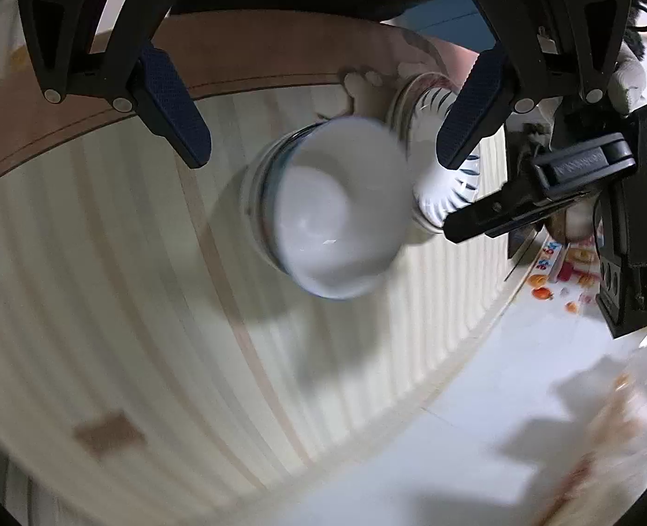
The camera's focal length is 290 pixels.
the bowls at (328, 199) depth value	27 cm
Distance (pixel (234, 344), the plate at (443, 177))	35 cm
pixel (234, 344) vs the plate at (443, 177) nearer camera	pixel (234, 344)
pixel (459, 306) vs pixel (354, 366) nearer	pixel (354, 366)
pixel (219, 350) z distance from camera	26 cm
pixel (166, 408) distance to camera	24 cm
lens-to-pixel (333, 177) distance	27 cm
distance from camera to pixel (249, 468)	31 cm
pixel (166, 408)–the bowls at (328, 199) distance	27 cm
